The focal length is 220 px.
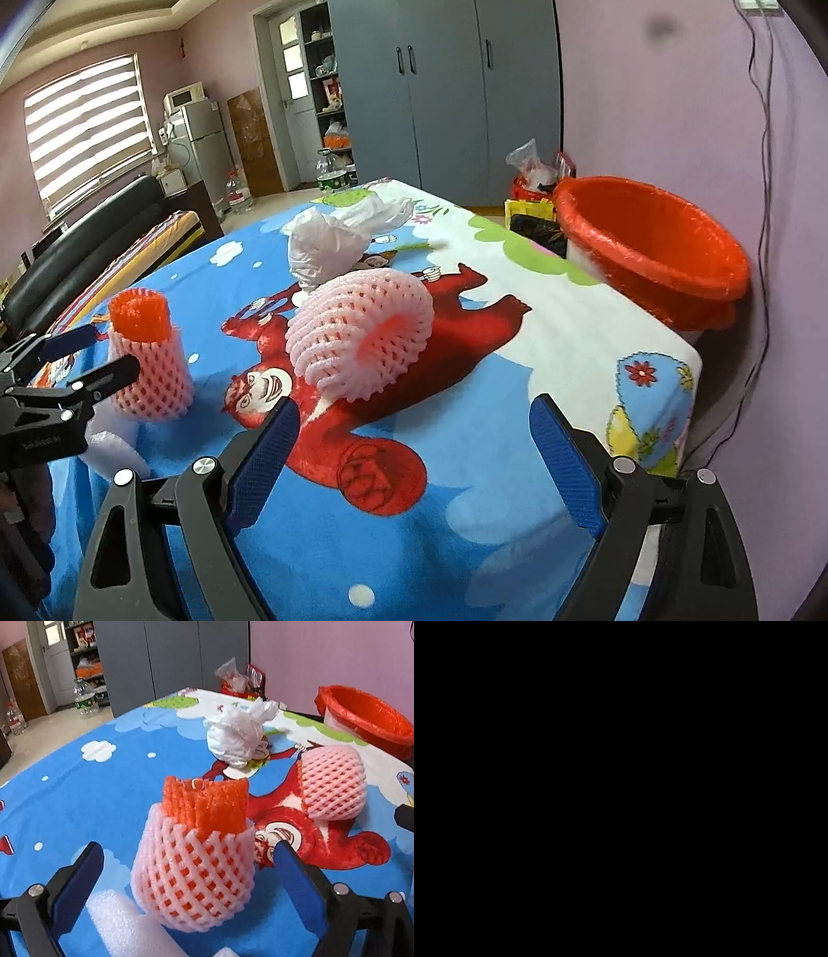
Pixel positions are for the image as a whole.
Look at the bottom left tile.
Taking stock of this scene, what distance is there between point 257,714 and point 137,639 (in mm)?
1593

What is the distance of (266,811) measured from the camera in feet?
0.771

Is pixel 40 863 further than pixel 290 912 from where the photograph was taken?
Yes

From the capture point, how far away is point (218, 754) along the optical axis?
284 mm

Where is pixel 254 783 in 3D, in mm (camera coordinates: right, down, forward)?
(59, -6, 268)

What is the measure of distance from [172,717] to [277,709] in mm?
211

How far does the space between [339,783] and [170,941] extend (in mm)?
192

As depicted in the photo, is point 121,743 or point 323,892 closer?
point 323,892

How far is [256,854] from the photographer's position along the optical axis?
0.197 meters

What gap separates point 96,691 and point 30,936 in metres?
2.505

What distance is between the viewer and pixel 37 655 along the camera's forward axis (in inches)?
74.37

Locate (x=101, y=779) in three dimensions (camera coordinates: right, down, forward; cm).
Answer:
(-14.9, -1.4, 28.8)

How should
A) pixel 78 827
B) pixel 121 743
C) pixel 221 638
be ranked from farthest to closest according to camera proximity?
pixel 221 638 → pixel 121 743 → pixel 78 827

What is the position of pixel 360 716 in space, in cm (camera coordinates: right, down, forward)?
(45.2, -20.5, 50.3)

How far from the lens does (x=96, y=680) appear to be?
1993 millimetres

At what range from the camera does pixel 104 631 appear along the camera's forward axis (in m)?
1.239

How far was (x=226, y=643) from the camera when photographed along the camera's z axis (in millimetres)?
1478

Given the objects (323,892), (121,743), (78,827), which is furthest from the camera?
(121,743)

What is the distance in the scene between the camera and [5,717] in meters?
1.965

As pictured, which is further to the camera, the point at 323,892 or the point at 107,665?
the point at 107,665

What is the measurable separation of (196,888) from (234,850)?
1.20 inches

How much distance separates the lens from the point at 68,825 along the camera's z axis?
0.745 ft

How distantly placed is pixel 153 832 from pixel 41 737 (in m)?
2.499
